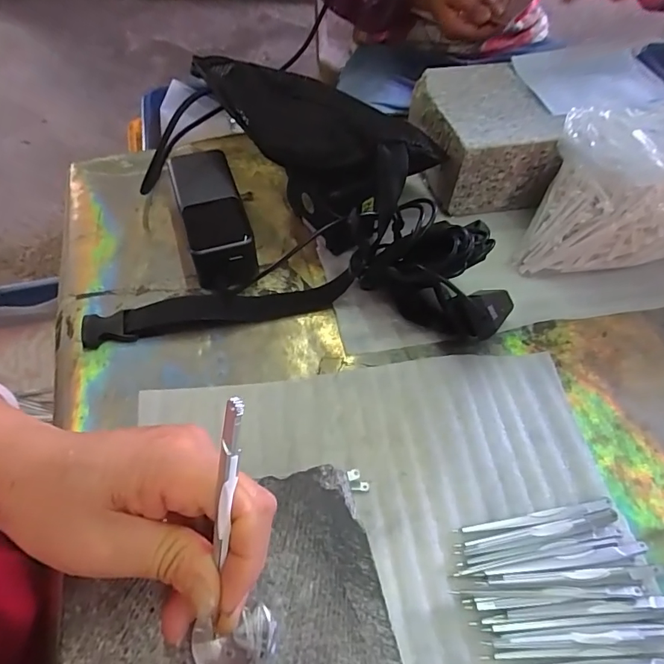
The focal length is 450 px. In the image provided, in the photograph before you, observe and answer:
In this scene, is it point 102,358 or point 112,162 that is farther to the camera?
point 112,162

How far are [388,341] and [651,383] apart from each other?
0.210 meters

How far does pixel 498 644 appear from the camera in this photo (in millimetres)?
253

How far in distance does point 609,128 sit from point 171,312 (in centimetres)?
38.0

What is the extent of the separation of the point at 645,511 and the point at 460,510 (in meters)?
0.126

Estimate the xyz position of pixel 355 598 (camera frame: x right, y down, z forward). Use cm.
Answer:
(1.1, 13.0, 22.0)

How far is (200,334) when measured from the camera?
371mm

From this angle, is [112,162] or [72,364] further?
[112,162]

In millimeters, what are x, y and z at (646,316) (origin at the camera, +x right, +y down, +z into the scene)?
(275, -14, 396)

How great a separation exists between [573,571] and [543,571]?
18 millimetres

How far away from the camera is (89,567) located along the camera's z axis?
0.174m

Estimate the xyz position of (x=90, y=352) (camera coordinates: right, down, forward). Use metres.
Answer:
(-0.190, 0.016, 0.357)

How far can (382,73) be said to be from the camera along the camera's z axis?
0.725m

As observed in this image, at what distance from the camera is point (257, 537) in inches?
6.88

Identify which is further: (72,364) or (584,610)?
(72,364)

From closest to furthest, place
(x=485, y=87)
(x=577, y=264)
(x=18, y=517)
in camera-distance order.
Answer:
(x=18, y=517) < (x=577, y=264) < (x=485, y=87)

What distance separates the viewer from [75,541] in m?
0.171

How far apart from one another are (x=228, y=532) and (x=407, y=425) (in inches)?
6.90

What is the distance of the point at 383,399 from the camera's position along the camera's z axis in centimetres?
33.5

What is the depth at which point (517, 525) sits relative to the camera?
11.48 inches

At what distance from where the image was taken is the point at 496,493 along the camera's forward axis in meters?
0.303

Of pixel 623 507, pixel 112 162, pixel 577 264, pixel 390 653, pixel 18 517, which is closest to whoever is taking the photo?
pixel 18 517

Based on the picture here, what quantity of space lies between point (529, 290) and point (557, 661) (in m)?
0.268
